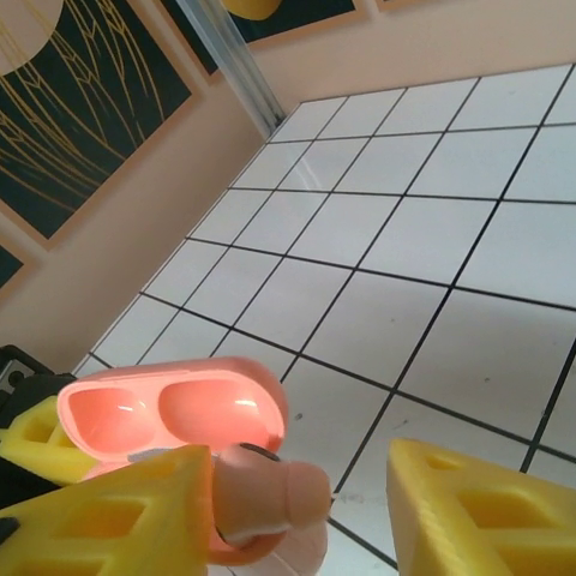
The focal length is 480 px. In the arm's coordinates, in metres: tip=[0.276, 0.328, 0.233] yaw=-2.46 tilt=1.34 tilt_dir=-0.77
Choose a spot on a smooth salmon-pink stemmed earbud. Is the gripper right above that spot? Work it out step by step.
Smooth salmon-pink stemmed earbud: at (264, 495)
Where the gripper would land: (298, 467)
Offset right in the picture ≈ -0.003 m
Offset up in the picture ≈ -0.008 m
Picture right, in the arm's axes = (cos(yaw), sin(yaw)) = (cos(-2.46), sin(-2.46)) = (-0.777, -0.630)
Picture up, in the arm's axes = (-sin(yaw), cos(yaw)) = (0.630, -0.777)
Move = offset right × picture right + offset up × picture up = -0.003 × (-0.777, -0.630) + (-0.008) × (0.630, -0.777) = (-0.003, 0.008) m
Target = tip + move = (0.276, 0.328) + (-0.003, 0.008) = (0.273, 0.336) m
Length of the move = √((-0.003)² + 0.008²) = 0.009 m
Lined up (within 0.02 m)? 0.009 < 0.02, so yes
